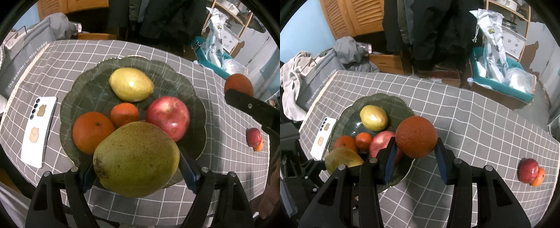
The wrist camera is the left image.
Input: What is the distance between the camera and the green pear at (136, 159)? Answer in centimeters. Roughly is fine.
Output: Roughly 7 centimeters.
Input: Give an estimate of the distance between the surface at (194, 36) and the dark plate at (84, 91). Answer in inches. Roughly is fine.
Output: ~24 inches
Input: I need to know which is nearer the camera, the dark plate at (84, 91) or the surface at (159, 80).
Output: The dark plate at (84, 91) is the nearer one.
